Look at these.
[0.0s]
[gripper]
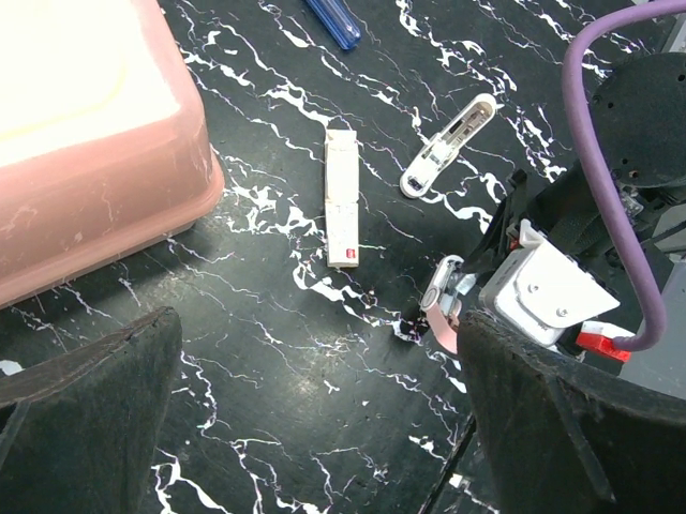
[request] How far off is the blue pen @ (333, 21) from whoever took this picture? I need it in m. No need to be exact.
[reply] Estimated at 0.44 metres.
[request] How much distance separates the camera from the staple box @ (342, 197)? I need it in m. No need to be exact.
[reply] Around 0.41 metres.
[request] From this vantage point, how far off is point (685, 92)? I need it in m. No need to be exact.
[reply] Its depth is about 0.20 metres.
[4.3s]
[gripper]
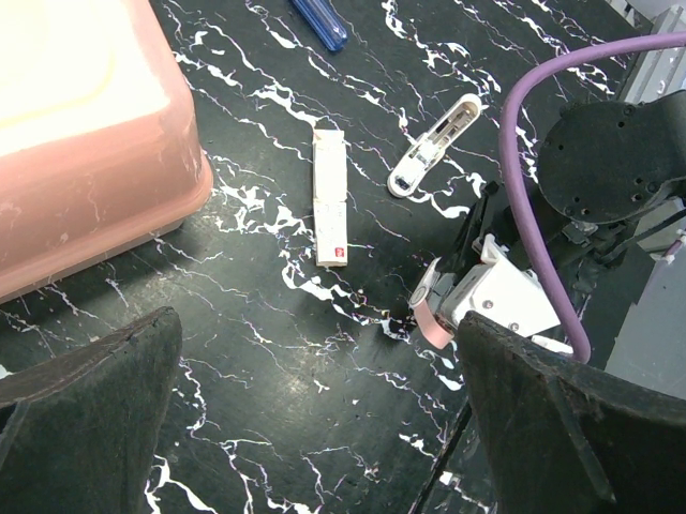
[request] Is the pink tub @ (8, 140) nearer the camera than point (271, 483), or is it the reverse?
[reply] The closer one is the pink tub @ (8, 140).
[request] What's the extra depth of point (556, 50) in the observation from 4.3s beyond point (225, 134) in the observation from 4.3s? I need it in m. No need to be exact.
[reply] Point (556, 50) in the observation from 4.3s is 0.15 metres farther back.
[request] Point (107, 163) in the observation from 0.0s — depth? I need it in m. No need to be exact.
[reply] I'd estimate 0.19 metres.
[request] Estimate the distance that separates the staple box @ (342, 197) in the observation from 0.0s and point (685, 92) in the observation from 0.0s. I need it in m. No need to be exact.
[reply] Close to 0.26 metres.
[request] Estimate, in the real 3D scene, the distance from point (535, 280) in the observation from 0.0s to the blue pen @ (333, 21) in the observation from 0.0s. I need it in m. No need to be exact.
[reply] 0.33 metres or so.
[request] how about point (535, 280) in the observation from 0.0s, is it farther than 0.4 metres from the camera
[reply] no
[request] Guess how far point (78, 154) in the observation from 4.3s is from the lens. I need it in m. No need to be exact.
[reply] Close to 0.18 metres.
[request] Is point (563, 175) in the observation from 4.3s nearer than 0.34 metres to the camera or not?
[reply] yes
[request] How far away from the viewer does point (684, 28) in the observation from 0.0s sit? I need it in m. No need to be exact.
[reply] That's 0.61 metres.
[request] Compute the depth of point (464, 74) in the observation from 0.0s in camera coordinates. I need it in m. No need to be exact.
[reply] Around 0.49 metres.
